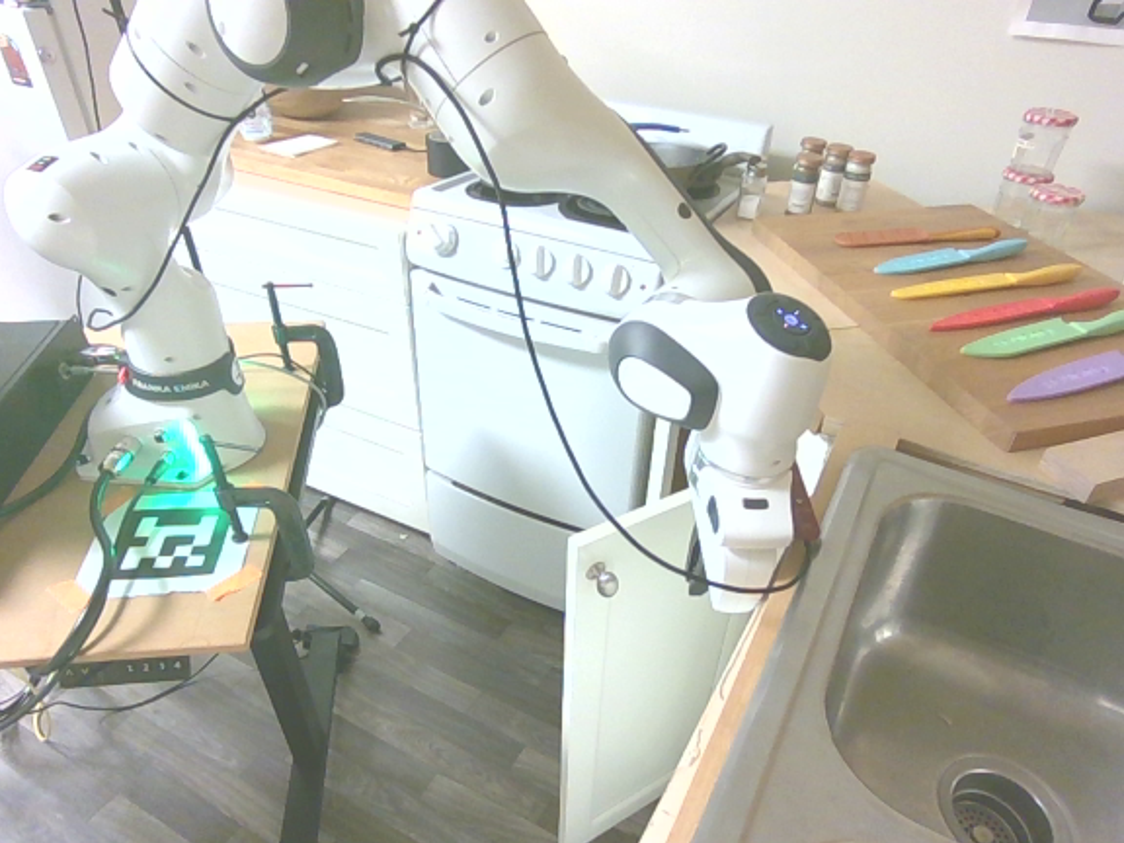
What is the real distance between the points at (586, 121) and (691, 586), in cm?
45.3
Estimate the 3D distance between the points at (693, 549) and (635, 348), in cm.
26.7
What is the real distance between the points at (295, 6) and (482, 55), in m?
0.131
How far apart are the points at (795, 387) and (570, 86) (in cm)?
28.0
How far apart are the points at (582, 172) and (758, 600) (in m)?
0.388
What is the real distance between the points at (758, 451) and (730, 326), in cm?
10.6
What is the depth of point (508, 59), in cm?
54.5
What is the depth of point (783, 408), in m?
0.580
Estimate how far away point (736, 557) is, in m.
0.640
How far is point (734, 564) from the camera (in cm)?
64.1
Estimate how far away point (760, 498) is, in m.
0.640
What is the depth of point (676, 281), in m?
0.658
